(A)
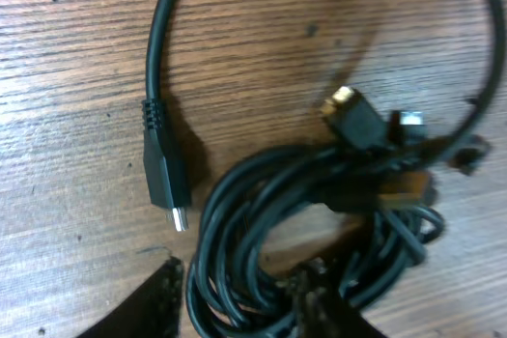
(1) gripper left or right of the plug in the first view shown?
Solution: Right
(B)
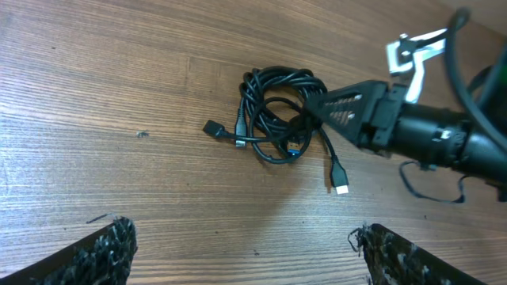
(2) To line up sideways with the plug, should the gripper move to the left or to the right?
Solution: Right
